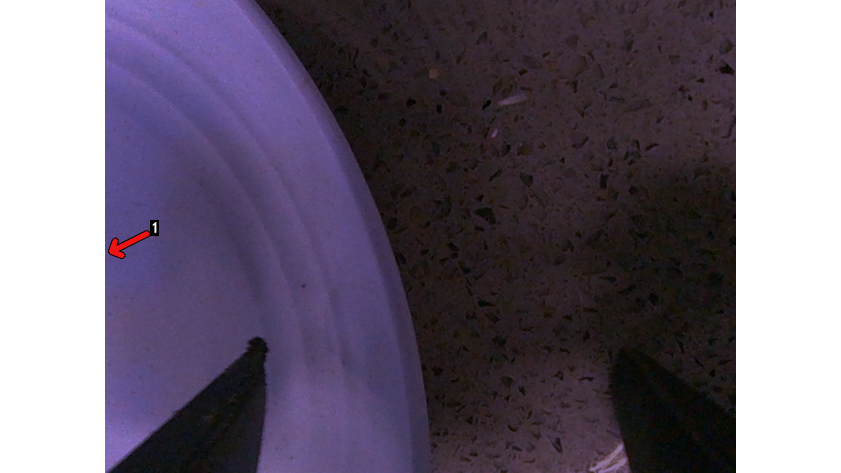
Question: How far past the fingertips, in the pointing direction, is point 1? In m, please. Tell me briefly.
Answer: 0.024 m from the fingertips.

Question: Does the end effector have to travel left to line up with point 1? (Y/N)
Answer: Y

